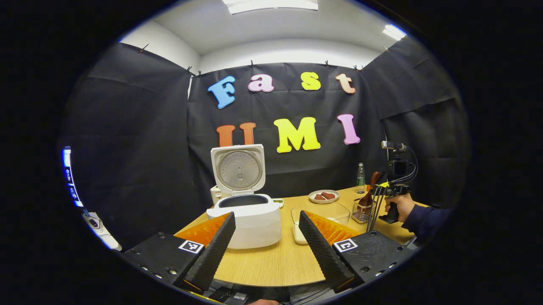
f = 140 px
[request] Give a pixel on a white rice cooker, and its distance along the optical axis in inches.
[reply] (250, 212), 13 inches
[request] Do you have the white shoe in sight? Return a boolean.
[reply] False
